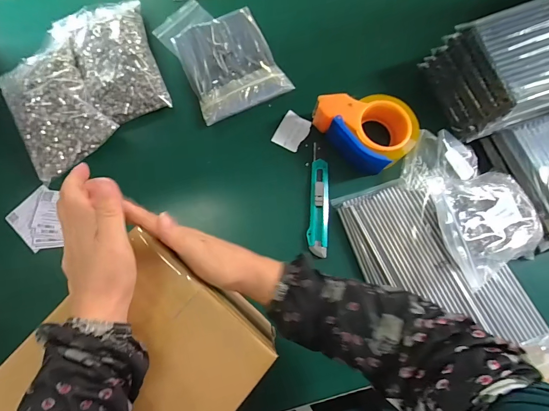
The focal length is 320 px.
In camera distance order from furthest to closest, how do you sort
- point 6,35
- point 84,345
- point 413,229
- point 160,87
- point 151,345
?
point 6,35 → point 160,87 → point 413,229 → point 151,345 → point 84,345

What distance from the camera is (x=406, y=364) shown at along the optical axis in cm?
25.9

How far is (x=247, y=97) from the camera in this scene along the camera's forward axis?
20.27 inches

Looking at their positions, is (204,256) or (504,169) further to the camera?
(504,169)

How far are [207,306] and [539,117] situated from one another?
1.759 ft

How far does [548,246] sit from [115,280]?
0.547 meters

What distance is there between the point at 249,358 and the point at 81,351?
12.9 centimetres

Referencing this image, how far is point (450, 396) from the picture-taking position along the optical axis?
0.233m

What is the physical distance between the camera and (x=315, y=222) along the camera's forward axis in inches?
18.79

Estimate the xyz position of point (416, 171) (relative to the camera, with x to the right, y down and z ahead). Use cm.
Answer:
(20.4, -5.0, 47.7)

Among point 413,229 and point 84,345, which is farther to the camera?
point 413,229

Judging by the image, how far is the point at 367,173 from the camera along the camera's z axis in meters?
0.500

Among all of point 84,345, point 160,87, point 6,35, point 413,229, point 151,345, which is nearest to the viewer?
point 84,345

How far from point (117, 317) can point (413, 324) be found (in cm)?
23.3

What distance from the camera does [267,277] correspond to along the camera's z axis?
0.289 m

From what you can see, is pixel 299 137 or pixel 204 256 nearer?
pixel 204 256

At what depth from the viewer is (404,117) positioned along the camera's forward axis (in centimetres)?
47.7

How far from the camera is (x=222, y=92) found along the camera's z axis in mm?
513

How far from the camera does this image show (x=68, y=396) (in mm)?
189

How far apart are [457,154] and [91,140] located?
0.555 m

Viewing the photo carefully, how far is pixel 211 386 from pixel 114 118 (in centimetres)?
43.2

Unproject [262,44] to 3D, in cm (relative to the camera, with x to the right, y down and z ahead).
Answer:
(-2.2, -28.3, 55.3)

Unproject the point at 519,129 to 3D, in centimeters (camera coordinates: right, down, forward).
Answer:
(35.3, -11.1, 48.9)
